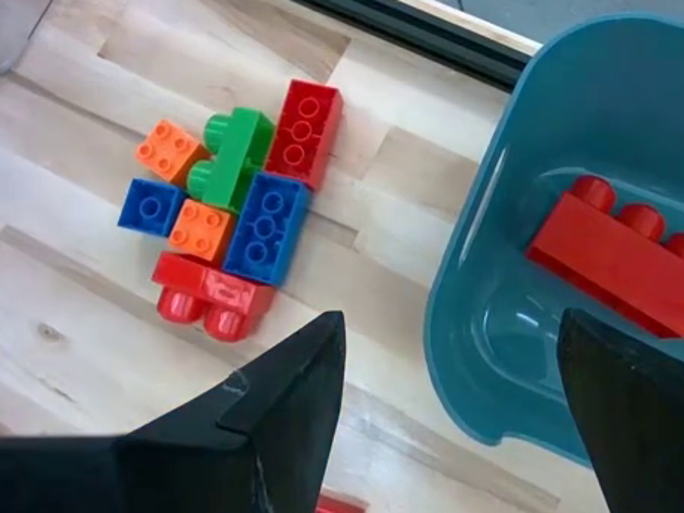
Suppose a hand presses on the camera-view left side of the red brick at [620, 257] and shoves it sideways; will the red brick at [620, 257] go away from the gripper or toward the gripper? away from the gripper
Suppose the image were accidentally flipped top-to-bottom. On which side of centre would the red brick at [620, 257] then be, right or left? right
